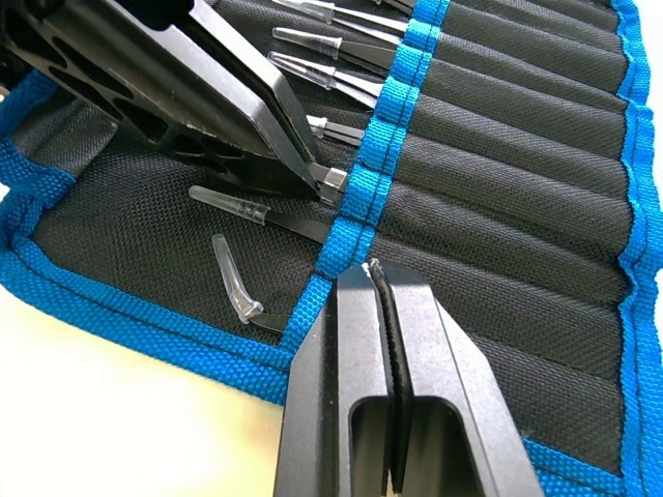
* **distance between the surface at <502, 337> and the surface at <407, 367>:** 5.5 cm
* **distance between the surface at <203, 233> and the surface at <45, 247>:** 4.2 cm
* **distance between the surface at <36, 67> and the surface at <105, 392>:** 7.8 cm
